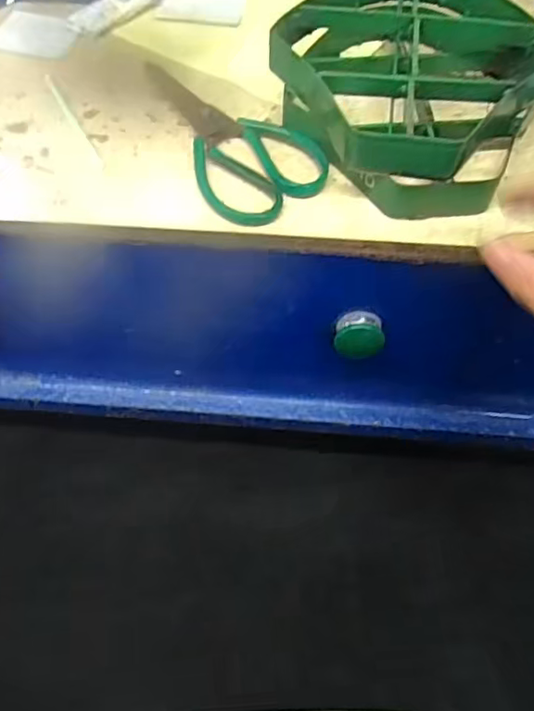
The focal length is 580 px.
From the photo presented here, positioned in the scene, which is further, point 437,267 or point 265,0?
point 265,0

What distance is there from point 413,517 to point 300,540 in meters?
0.121

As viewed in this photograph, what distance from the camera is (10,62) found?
548mm

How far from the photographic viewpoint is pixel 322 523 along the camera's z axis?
0.597 meters

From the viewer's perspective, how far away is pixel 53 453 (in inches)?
25.15

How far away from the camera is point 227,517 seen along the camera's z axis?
0.608m

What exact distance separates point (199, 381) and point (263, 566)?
0.662 feet

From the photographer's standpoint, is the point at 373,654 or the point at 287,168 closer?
the point at 287,168

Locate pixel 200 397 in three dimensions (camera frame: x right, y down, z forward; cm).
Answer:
(-6.5, 4.1, 55.9)

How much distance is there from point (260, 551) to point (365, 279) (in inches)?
12.20

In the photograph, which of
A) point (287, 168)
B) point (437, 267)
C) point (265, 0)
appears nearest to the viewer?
point (437, 267)

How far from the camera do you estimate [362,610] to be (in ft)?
1.839

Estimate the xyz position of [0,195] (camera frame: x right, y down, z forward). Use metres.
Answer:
(-0.208, -0.125, 0.447)

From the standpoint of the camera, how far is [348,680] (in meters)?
0.526

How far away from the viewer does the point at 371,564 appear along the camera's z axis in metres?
0.584

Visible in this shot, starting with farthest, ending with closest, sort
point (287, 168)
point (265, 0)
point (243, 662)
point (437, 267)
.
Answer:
point (265, 0) > point (243, 662) > point (287, 168) > point (437, 267)

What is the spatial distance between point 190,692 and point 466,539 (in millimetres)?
313

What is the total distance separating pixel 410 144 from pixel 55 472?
48.4 centimetres

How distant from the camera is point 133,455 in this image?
0.638 metres

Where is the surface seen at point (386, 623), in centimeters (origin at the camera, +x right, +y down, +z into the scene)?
(11.5, 25.9, 55.6)

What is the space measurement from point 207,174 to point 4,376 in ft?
0.933

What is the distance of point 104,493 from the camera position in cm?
61.6

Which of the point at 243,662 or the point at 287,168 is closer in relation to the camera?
the point at 287,168
